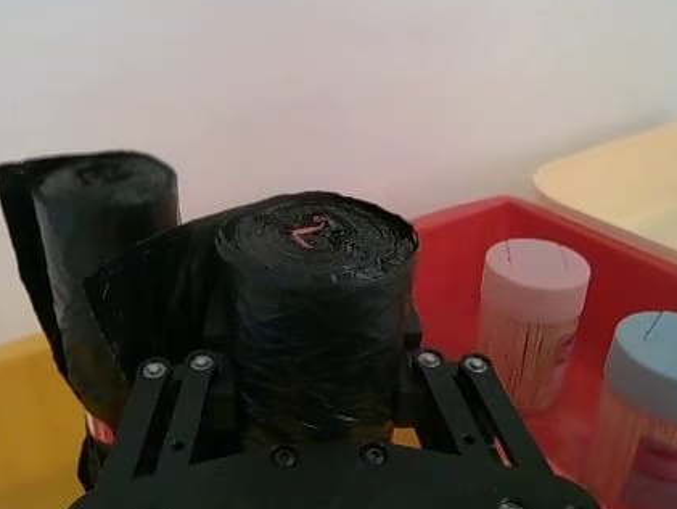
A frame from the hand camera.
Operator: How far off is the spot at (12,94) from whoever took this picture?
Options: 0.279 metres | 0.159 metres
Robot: 0.279 metres
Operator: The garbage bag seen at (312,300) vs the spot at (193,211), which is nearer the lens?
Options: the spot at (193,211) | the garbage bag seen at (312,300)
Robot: the garbage bag seen at (312,300)
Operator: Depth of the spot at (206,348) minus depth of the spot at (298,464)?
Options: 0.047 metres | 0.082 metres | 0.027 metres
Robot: 0.047 metres
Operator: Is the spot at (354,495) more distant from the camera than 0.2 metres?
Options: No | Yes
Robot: No
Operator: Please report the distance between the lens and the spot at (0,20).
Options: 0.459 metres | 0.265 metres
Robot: 0.265 metres
